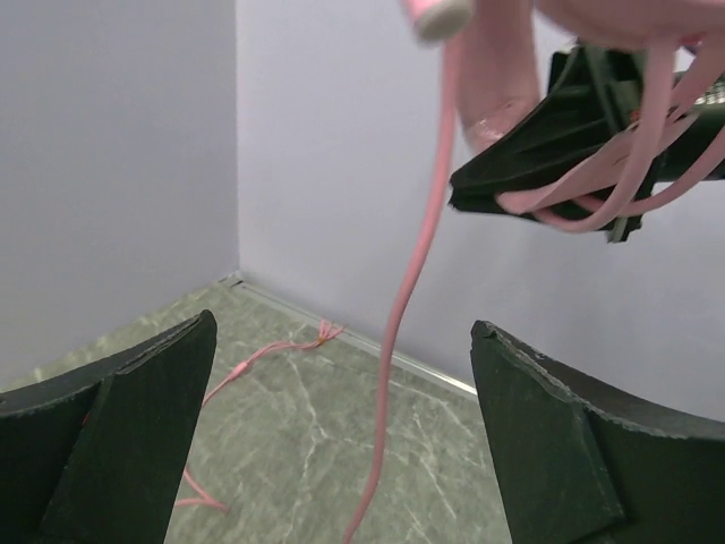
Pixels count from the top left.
Query: How far from the camera would you say the spot at (x=158, y=238) is?
A: 0.40 m
B: 0.72 m
Result: B
Query: is the spot at (x=246, y=220) further away than 0.3 m from cam
A: No
B: Yes
Result: B
Query: What's the distance from my viewpoint to the spot at (x=32, y=93)?
A: 0.85 m
B: 0.50 m
Result: B
Query: Could you estimate how much farther the spot at (x=211, y=118) is from the camera than the spot at (x=616, y=129)?
A: 0.52 m
B: 1.61 m
C: 0.92 m
Result: A
Query: Find the depth of the spot at (x=478, y=175).
A: 0.23 m
B: 0.11 m
Result: A
Query: Need depth of the spot at (x=305, y=309) from the camera.
A: 0.83 m
B: 0.51 m
Result: A
